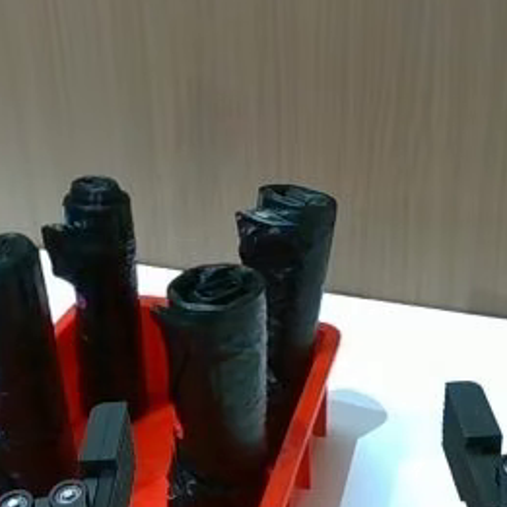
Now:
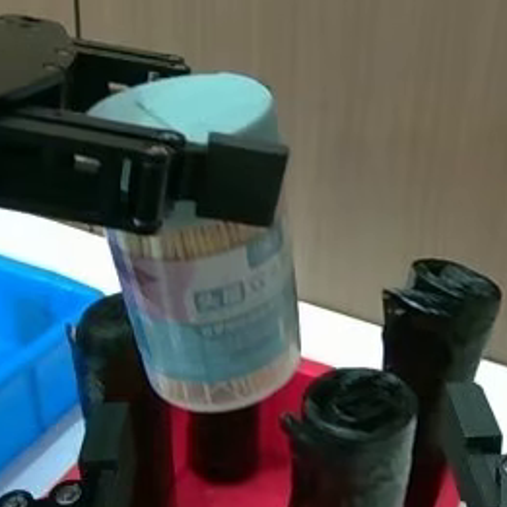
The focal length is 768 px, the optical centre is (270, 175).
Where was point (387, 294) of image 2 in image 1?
[239, 215]
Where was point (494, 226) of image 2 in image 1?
[340, 171]
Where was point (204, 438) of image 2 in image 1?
[95, 382]
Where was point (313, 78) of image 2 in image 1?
[164, 57]
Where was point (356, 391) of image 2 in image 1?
[214, 280]
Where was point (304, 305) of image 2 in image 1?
hidden
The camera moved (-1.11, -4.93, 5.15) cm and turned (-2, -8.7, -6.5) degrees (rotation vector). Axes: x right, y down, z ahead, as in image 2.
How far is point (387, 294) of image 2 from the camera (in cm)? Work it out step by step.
Match in image 1: (239, 215)
Lens distortion: small
With the camera's turn undone = (239, 215) rotated by (2, 8.7, 6.5) degrees = (353, 191)
Parallax in y = 191 - 294 = -103 px
Pixels from centre = 191 - 175 = 16 px
Depth = (focal length * move down - pixels from centre * move ahead) / parallax = (768 * (-4.93) - 16 * 5.15) / (-103) = (-3786.24 - 82.4) / (-103) = -3868.64 / (-103) = 37.6 cm
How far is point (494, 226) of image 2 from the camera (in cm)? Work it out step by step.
Match in image 1: (340, 171)
Lens distortion: small
With the camera's turn undone = (340, 171) rotated by (2, 8.7, 6.5) degrees = (462, 159)
Parallax in y = 159 - 226 = -67 px
Pixels from centre = 159 - 175 = -16 px
Depth = (focal length * move down - pixels from centre * move ahead) / parallax = (768 * (-4.93) - (-16) * 5.15) / (-67) = (-3786.24 - (-82.4)) / (-67) = -3703.84 / (-67) = 55.3 cm
